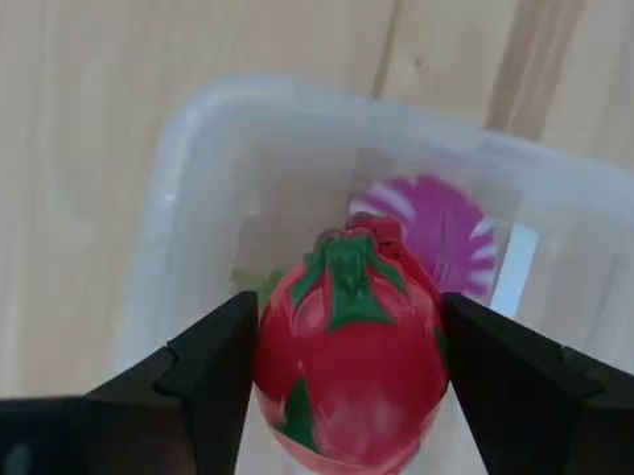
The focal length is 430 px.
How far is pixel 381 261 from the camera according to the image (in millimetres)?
94

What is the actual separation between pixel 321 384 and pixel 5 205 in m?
0.148

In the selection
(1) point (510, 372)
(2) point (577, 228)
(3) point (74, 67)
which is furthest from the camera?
(2) point (577, 228)

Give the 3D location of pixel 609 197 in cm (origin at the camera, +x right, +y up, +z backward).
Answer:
(12.2, 1.7, -17.7)

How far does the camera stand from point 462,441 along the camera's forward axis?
184 millimetres

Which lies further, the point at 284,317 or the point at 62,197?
the point at 62,197

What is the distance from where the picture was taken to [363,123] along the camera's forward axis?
0.166m

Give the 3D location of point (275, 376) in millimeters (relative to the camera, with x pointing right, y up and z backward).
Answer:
(-9, -29, -88)

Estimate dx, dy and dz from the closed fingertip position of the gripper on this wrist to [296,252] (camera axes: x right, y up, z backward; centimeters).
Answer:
(-1.8, 1.4, -6.1)

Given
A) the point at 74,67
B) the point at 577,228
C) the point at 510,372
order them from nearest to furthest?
1. the point at 510,372
2. the point at 74,67
3. the point at 577,228

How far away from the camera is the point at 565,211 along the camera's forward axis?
0.176 m

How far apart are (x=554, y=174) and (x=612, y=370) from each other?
128mm

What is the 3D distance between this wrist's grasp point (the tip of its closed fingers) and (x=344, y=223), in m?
0.065

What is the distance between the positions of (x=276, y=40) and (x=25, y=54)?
0.092m

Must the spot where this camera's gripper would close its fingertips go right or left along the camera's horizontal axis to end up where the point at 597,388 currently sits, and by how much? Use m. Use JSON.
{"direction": "right", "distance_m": 0.030}

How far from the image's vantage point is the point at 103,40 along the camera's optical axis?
15.7 centimetres

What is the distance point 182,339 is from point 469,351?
0.058 metres

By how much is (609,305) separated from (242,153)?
167mm

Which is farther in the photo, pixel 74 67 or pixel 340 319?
pixel 74 67

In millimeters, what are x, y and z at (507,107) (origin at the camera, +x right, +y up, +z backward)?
(76, 52, -169)

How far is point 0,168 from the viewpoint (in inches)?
6.27

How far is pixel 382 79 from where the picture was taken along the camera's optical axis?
6.49 inches

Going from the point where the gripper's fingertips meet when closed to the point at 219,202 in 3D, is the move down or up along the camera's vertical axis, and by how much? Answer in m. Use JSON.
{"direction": "up", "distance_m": 0.034}

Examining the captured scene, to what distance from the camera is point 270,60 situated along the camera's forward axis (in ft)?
0.529

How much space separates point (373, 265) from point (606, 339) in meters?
0.151

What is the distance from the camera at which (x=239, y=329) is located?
84 mm
